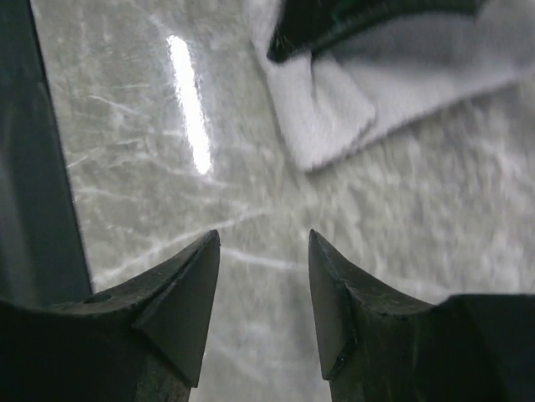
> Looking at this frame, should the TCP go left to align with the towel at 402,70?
no
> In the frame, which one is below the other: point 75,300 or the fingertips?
In the frame, point 75,300 is below the fingertips.
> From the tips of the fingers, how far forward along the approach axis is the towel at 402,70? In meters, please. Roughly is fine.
0.13 meters or so.
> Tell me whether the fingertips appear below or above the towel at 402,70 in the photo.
In the photo, the fingertips are below the towel at 402,70.
